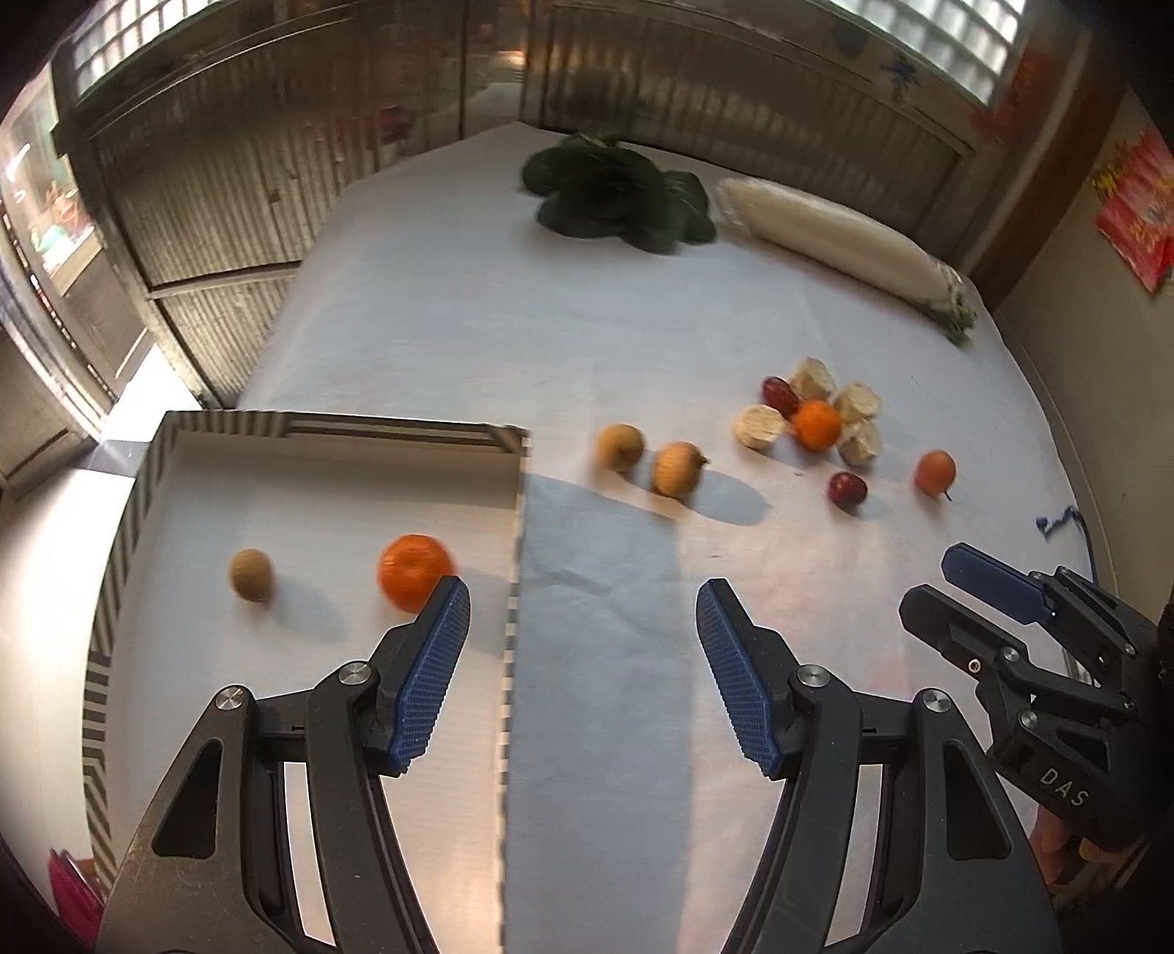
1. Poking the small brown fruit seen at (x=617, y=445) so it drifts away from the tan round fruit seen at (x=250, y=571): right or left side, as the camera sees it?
Left.
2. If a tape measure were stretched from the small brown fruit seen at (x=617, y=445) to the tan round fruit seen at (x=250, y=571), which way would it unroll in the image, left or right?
Left.
